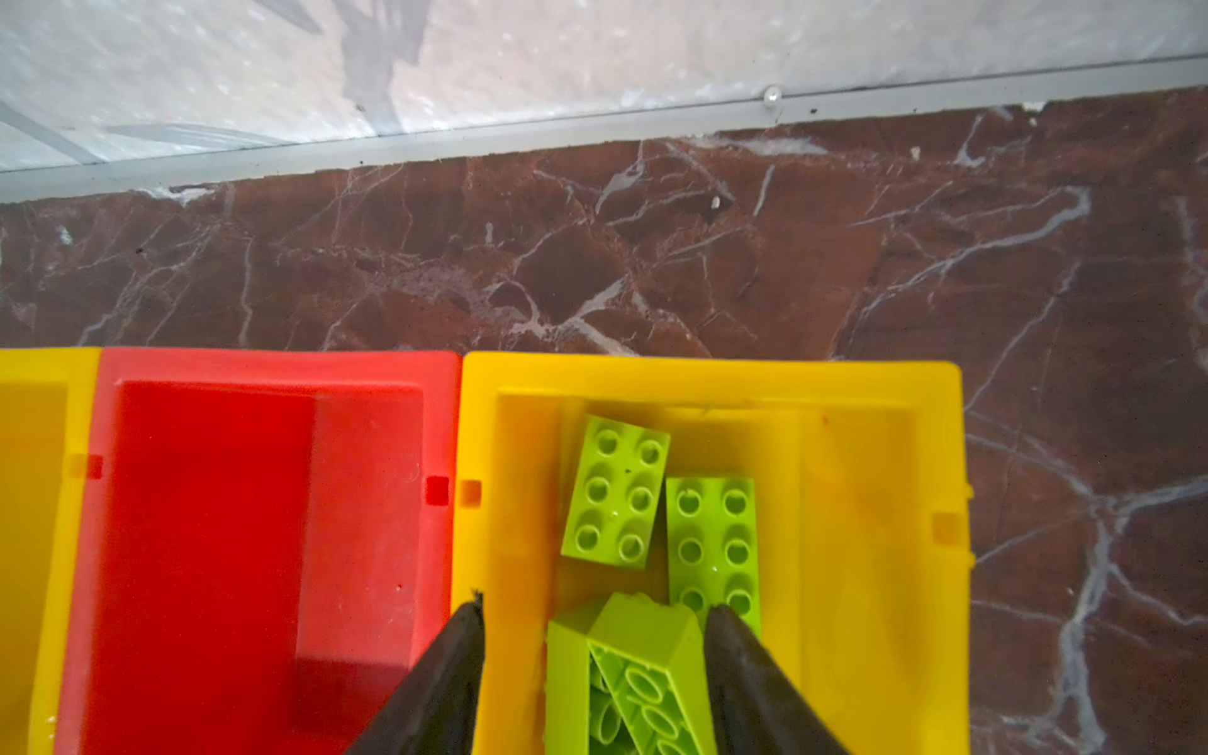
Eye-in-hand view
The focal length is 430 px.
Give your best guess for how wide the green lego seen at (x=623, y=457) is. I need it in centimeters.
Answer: 2.8
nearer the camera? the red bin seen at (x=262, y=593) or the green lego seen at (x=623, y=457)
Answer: green lego
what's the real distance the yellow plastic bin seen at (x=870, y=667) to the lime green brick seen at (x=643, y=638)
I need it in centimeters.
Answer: 6.1
